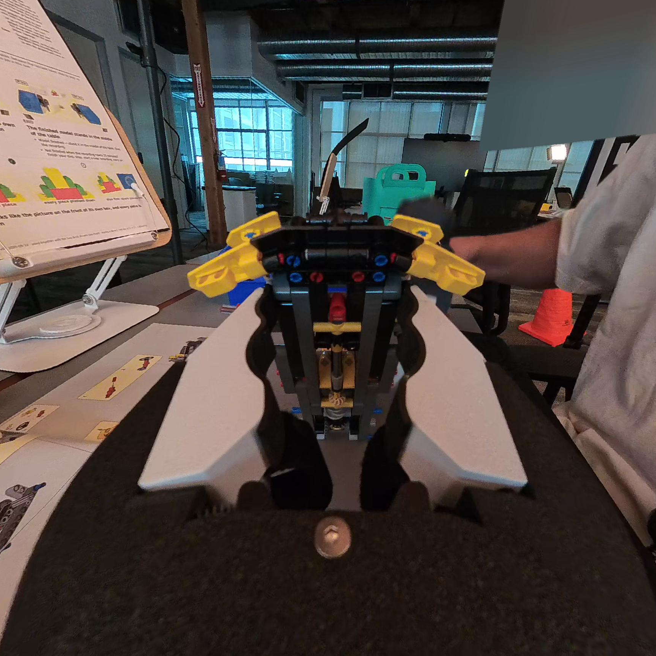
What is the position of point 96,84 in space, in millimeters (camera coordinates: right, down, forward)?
(-2919, -3087, 3917)

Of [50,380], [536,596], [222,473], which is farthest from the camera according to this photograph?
[50,380]

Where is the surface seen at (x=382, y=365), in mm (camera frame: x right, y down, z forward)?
(29, 19, 158)

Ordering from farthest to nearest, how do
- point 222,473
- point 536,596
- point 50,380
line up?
1. point 50,380
2. point 222,473
3. point 536,596

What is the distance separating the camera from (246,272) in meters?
0.117

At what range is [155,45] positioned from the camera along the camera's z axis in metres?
4.642

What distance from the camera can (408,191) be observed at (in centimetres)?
133.4

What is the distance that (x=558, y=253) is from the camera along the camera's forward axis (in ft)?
1.337

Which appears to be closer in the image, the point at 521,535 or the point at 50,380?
the point at 521,535

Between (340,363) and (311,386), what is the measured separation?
22 millimetres

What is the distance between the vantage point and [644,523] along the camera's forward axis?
9.01 inches

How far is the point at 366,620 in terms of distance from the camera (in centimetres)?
4.2

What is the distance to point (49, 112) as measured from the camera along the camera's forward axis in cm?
40.9

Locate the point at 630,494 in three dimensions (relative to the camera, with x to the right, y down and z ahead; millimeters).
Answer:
(250, 137, 246)

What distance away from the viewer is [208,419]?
75 mm

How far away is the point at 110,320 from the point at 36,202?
0.657 ft

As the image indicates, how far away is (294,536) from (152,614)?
0.020 metres

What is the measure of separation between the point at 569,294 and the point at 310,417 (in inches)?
94.04

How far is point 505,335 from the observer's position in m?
2.113

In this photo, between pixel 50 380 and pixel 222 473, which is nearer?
pixel 222 473

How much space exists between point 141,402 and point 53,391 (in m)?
0.369

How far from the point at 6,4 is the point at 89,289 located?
0.377m
